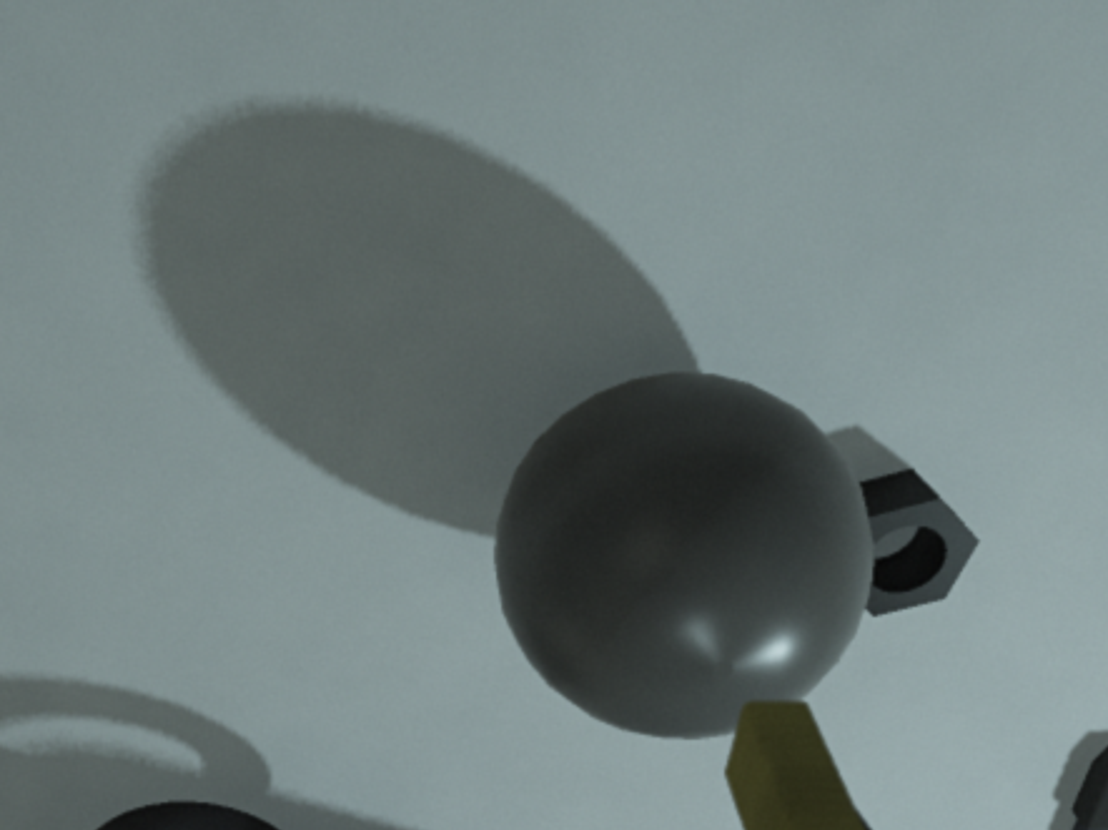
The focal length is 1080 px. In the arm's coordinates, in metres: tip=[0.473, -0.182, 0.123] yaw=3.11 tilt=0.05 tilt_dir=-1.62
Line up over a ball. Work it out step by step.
Ball: pixel (683, 555)
Going straight down, the gripper lands at: (333, 314)
Offset right in the image: about 0.057 m
Offset up in the image: about -0.015 m
Image right, in the arm's axes = (cos(yaw), sin(yaw)) = (cos(3.11), sin(3.11)) = (-1.000, 0.032)
Image up, in the arm's axes = (-sin(yaw), cos(yaw)) = (-0.032, -1.000)
Move = offset right * image right + offset up * image up = 0.057 * (-1.000, 0.032) + (-0.015) * (-0.032, -1.000) = (-0.057, 0.017) m
Target = tip + move = (0.473, -0.182) + (-0.057, 0.017) = (0.416, -0.165) m
Length of the move = sqrt((-0.057)^2 + 0.017^2) = 0.059 m
Lined up before moving (within 0.02 m)? 0.059 >= 0.02, so no
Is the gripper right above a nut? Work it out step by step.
Nut: pixel (923, 552)
Going straight down, the gripper lands at: (333, 314)
Offset right in the image: about 0.126 m
Offset up in the image: about -0.049 m
Image right, in the arm's axes = (cos(yaw), sin(yaw)) = (cos(3.11), sin(3.11)) = (-1.000, 0.032)
Image up, in the arm's axes = (-sin(yaw), cos(yaw)) = (-0.032, -1.000)
Move = offset right * image right + offset up * image up = 0.126 * (-1.000, 0.032) + (-0.049) * (-0.032, -1.000) = (-0.124, 0.053) m
Target = tip + move = (0.473, -0.182) + (-0.124, 0.053) = (0.349, -0.129) m
Length of the move = sqrt((-0.124)^2 + 0.053^2) = 0.135 m
Lined up (within 0.02 m)? 0.135 >= 0.02, so no
